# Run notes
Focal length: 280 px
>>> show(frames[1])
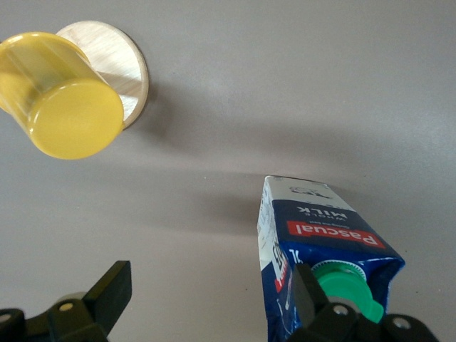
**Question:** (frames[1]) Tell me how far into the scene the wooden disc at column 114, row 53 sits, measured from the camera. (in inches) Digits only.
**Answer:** 12.6

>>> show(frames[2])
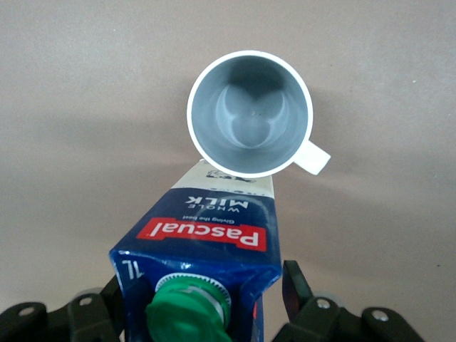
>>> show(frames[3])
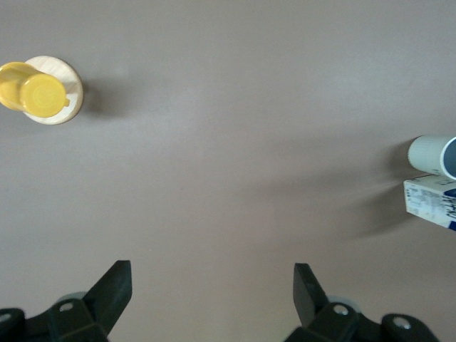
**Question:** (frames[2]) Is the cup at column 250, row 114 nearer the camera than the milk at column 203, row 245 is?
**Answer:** No

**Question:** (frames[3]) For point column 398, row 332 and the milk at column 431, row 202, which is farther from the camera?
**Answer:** milk at column 431, row 202

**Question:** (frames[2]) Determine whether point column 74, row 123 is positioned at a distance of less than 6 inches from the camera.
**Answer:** No

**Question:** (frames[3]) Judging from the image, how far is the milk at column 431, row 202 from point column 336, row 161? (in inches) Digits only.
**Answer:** 7.5

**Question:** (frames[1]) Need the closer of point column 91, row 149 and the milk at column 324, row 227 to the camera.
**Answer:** milk at column 324, row 227

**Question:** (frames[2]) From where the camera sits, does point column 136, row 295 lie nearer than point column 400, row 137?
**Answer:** Yes

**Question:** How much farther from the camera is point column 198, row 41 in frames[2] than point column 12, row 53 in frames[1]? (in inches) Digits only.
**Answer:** 2.7

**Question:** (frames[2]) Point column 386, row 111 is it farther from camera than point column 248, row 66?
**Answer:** Yes

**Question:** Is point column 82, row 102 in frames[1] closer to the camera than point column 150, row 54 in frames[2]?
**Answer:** Yes

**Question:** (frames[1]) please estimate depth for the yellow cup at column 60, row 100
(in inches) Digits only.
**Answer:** 7.0

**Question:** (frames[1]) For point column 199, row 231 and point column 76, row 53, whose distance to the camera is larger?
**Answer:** point column 199, row 231

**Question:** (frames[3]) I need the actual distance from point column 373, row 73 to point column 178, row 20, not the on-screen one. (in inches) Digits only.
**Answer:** 15.8

